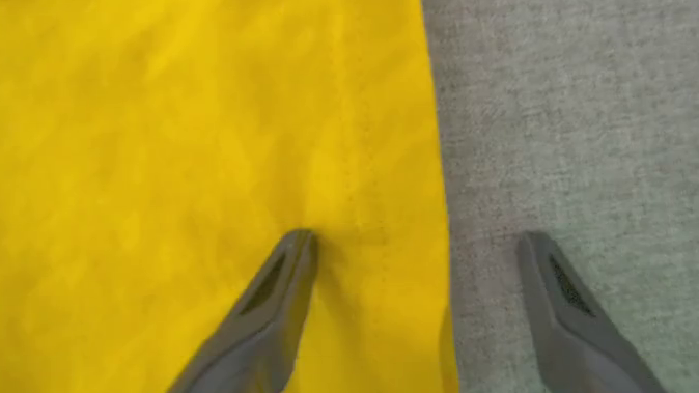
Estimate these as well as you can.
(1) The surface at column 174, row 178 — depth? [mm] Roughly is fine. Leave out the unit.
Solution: 107
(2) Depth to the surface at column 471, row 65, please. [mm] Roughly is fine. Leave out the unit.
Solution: 102
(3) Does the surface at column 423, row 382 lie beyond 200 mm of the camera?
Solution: no
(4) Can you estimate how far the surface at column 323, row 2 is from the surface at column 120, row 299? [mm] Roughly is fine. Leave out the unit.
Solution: 70
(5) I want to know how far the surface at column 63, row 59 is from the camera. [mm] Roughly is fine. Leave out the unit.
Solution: 112
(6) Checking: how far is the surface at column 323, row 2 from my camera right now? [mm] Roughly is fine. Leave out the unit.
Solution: 95
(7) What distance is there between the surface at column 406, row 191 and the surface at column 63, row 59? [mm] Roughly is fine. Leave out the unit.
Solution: 76
